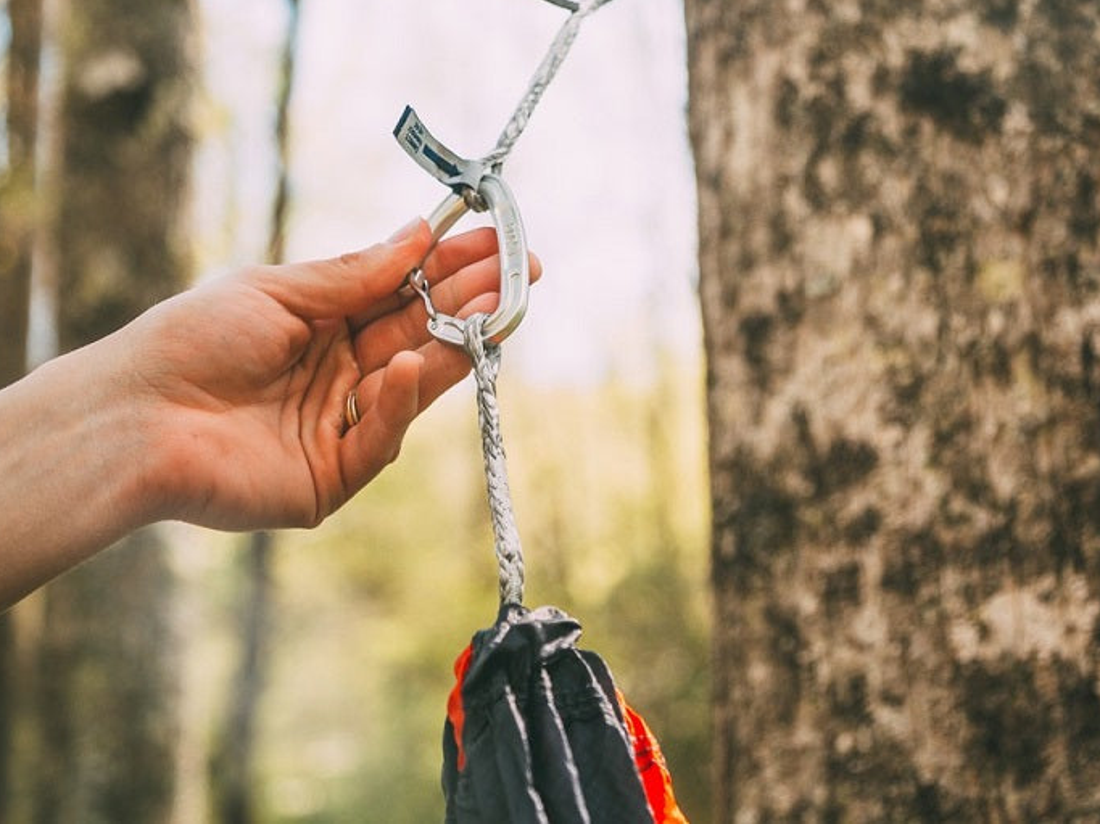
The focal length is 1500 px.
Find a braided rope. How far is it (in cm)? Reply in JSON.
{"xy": [496, 475], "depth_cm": 57.2}
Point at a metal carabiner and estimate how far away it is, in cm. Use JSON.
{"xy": [450, 210], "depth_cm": 65.5}
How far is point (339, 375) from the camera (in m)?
0.709
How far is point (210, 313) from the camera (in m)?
0.657
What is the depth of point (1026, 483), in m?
0.692
